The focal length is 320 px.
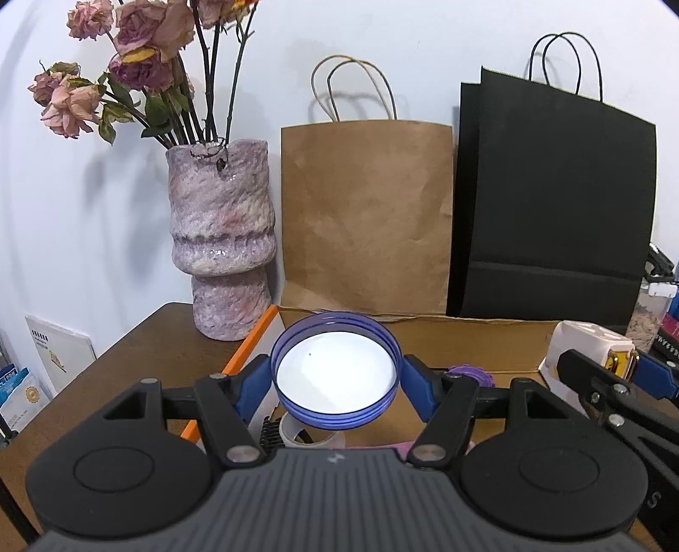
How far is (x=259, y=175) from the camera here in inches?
13.24

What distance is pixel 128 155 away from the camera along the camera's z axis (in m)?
0.436

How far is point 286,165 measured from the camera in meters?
0.374

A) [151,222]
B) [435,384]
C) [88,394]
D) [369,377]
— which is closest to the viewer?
[435,384]

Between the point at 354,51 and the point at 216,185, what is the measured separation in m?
0.251

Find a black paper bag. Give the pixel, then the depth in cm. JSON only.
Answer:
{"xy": [552, 203], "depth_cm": 27.1}

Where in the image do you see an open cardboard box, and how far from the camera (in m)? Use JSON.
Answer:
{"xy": [467, 339], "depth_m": 0.314}

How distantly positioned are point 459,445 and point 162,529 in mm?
63

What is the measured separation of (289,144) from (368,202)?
125 mm

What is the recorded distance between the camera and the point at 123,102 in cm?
29.3

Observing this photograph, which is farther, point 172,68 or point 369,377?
point 172,68

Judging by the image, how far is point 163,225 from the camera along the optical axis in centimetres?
47.2

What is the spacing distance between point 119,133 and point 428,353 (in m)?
0.605

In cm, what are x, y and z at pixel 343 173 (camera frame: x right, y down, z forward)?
(0.5, -11.7, 34.9)

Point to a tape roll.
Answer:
(305,433)

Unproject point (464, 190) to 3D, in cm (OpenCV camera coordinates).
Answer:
(13.5, -9.3, 31.6)

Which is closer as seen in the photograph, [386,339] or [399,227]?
[386,339]

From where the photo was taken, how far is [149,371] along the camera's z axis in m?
0.313

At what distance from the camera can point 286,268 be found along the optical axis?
40.9 centimetres

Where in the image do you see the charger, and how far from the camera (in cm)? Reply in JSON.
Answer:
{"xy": [588, 350], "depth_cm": 12.5}

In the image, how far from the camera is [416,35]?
1.050ft

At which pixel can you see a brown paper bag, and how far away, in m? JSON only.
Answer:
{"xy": [367, 211], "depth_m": 0.349}
